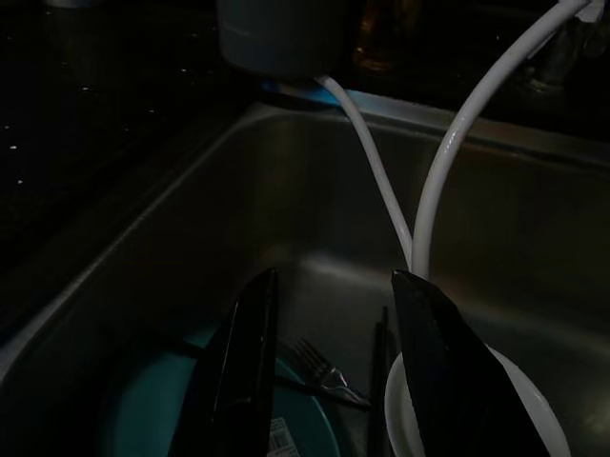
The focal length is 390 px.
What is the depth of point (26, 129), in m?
0.232
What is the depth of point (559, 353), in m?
0.399
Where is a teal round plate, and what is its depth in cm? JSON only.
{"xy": [140, 414], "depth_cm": 20.7}
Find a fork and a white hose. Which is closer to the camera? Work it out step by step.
Fork: pixel (325, 373), depth ~ 38.5 cm
White hose: pixel (327, 81), depth ~ 34.3 cm
Depths: 34.3 < 38.5
Closer: white hose
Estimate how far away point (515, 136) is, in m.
0.334
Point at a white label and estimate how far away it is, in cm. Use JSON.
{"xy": [278, 437], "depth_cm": 26.1}
